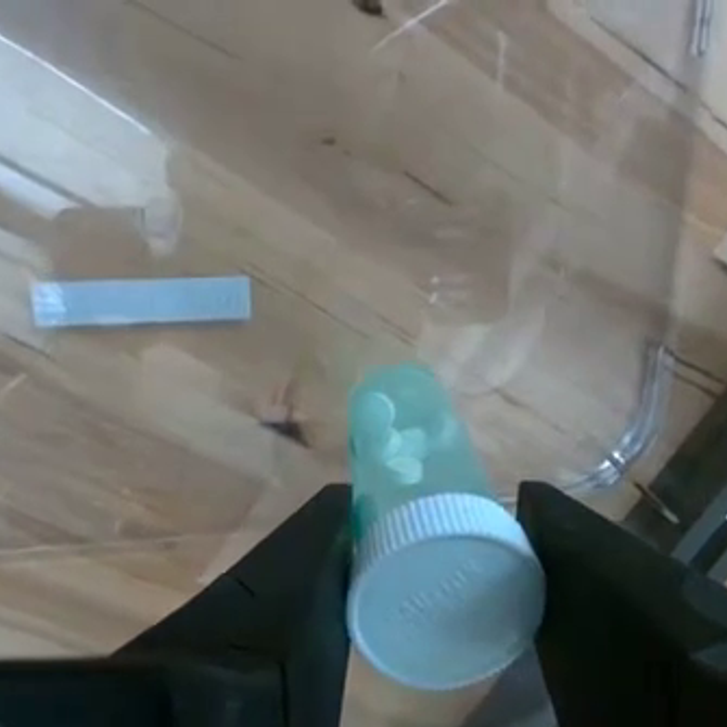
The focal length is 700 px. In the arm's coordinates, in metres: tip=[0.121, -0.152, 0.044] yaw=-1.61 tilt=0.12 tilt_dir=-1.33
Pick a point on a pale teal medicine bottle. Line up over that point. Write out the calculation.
Pale teal medicine bottle: pixel (404, 443)
Where the gripper would land: (447, 508)
Error right in the image ≈ -0.005 m
Error up in the image ≈ 0.009 m
Image right, in the arm's axes = (cos(yaw), sin(yaw)) = (cos(-1.61), sin(-1.61)) = (-0.039, -0.999)
Image up, in the arm's axes = (-sin(yaw), cos(yaw)) = (0.999, -0.039)
Move = error right · image right + error up · image up = -0.005 · (-0.039, -0.999) + 0.009 · (0.999, -0.039) = (0.009, 0.005) m
New position = tip + move = (0.121, -0.152) + (0.009, 0.005) = (0.130, -0.147) m
Length of the move = √(0.009² + 0.005²) = 0.010 m
Lined up to begin with (within 0.02 m)? 0.010 < 0.02, so yes
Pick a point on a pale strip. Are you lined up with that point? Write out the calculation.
Pale strip: pixel (142, 302)
Where the gripper would land: (447, 508)
Error right in the image ≈ -0.055 m
Error up in the image ≈ 0.022 m
Image right, in the arm's axes = (cos(yaw), sin(yaw)) = (cos(-1.61), sin(-1.61)) = (-0.039, -0.999)
Image up, in the arm's axes = (-sin(yaw), cos(yaw)) = (0.999, -0.039)
Move = error right · image right + error up · image up = -0.055 · (-0.039, -0.999) + 0.022 · (0.999, -0.039) = (0.024, 0.054) m
New position = tip + move = (0.121, -0.152) + (0.024, 0.054) = (0.145, -0.098) m
Length of the move = √(0.024² + 0.054²) = 0.059 m
Lined up (within 0.02 m)? 0.059 ≥ 0.02, so no
